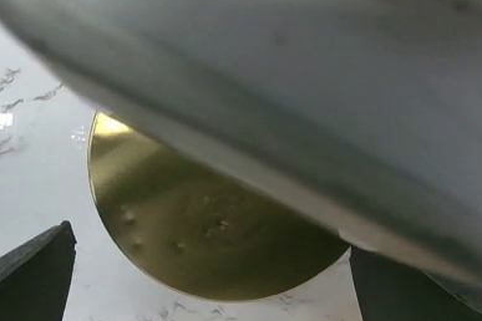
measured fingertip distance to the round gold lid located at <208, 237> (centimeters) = 0.9
